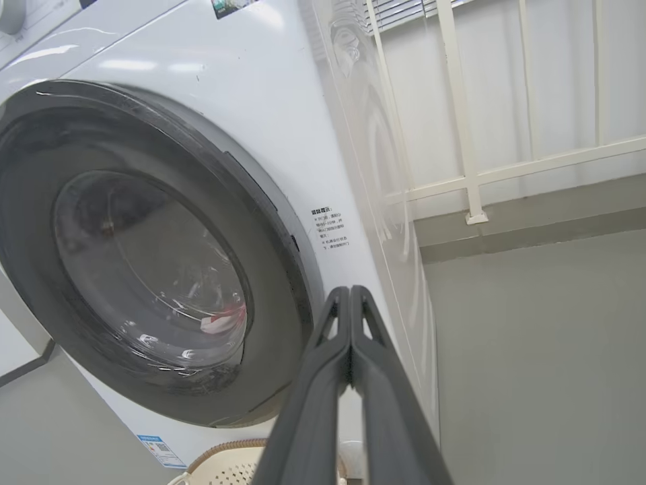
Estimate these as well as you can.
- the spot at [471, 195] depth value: 1.232 metres.
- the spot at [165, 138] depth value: 0.306 metres.
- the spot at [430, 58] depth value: 1.194 metres.
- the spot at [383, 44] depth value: 1.228 metres.
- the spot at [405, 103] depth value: 1.272 metres.
